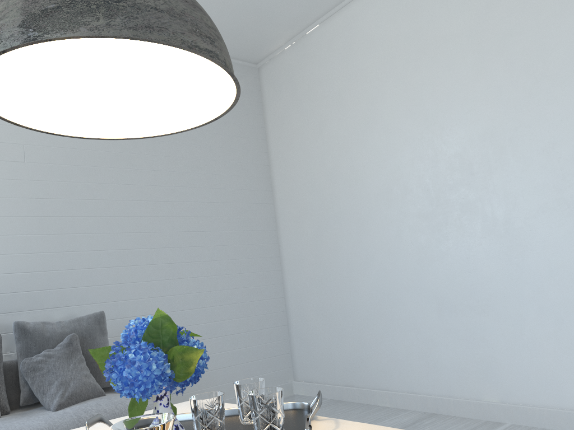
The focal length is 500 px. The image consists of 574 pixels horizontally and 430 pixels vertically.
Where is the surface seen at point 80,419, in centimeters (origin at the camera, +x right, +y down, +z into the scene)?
(-117, 111, 281)

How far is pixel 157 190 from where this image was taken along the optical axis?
468cm

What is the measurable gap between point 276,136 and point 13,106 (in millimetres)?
4310

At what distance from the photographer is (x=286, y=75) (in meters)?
5.34

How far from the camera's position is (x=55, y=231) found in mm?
4050

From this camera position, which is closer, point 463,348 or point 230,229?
point 463,348

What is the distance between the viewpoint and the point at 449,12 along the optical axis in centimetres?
380

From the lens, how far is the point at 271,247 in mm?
5397

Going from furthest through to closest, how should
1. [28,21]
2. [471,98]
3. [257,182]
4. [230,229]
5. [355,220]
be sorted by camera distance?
[257,182]
[230,229]
[355,220]
[471,98]
[28,21]

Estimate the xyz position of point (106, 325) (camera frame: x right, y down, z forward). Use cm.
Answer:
(-151, 85, 417)

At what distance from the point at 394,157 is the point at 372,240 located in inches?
29.8

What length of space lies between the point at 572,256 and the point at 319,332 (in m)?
2.50

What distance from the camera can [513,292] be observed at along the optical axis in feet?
11.3

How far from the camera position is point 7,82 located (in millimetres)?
1238

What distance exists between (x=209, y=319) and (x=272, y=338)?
2.57ft

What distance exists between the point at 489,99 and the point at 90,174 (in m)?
3.27

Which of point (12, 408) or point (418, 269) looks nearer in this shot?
point (12, 408)

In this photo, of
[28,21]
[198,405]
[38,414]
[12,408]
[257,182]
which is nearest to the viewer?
[28,21]

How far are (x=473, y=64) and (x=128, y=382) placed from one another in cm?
346

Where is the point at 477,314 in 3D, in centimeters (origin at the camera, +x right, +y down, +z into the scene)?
(139, 67, 364)

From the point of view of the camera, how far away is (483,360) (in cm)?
361

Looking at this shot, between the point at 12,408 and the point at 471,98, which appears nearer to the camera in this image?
the point at 12,408

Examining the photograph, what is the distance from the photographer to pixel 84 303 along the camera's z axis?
410cm
